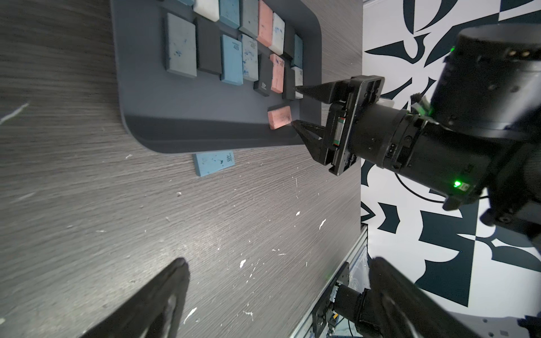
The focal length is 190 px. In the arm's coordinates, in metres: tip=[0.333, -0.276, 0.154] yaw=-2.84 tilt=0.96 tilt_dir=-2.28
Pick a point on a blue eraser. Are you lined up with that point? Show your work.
Blue eraser: at (209, 162)
Where the gripper would land if it went straight down: (166, 217)
Error right in the picture ≈ 0.039 m
Error up in the picture ≈ 0.049 m
Picture right, in the arm's axes = (cos(yaw), sin(yaw)) = (cos(-2.84), sin(-2.84)) = (-0.955, -0.297)
Picture up, in the arm's axes = (-sin(yaw), cos(yaw)) = (0.297, -0.955)
Move = error right * picture right + error up * picture up = 0.039 * (-0.955, -0.297) + 0.049 * (0.297, -0.955) = (-0.023, -0.058) m
Target = tip + move = (0.333, -0.276) + (-0.023, -0.058) = (0.310, -0.334) m
Distance to move = sqrt((-0.023)^2 + (-0.058)^2) = 0.062 m
Lined up (within 0.02 m)? 0.062 >= 0.02, so no
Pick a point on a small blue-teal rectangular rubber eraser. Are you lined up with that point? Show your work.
Small blue-teal rectangular rubber eraser: at (232, 46)
Where the gripper would land if it went straight down: (166, 217)
Error right in the picture ≈ 0.063 m
Error up in the picture ≈ 0.171 m
Picture right, in the arm's axes = (cos(yaw), sin(yaw)) = (cos(-2.84), sin(-2.84)) = (-0.955, -0.297)
Picture up, in the arm's axes = (-sin(yaw), cos(yaw)) = (0.297, -0.955)
Move = error right * picture right + error up * picture up = 0.063 * (-0.955, -0.297) + 0.171 * (0.297, -0.955) = (-0.009, -0.182) m
Target = tip + move = (0.333, -0.276) + (-0.009, -0.182) = (0.324, -0.458) m
Distance to move = sqrt((-0.009)^2 + (-0.182)^2) = 0.182 m
Lined up (within 0.02 m)? 0.182 >= 0.02, so no
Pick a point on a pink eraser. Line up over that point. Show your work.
Pink eraser: at (280, 115)
Where the gripper would land if it went straight down: (166, 217)
Error right in the picture ≈ 0.155 m
Error up in the picture ≈ 0.114 m
Picture right, in the arm's axes = (cos(yaw), sin(yaw)) = (cos(-2.84), sin(-2.84)) = (-0.955, -0.297)
Picture up, in the arm's axes = (-sin(yaw), cos(yaw)) = (0.297, -0.955)
Move = error right * picture right + error up * picture up = 0.155 * (-0.955, -0.297) + 0.114 * (0.297, -0.955) = (-0.114, -0.155) m
Target = tip + move = (0.333, -0.276) + (-0.114, -0.155) = (0.219, -0.431) m
Distance to move = sqrt((-0.114)^2 + (-0.155)^2) = 0.192 m
Lined up already (within 0.02 m)? 0.192 >= 0.02, so no
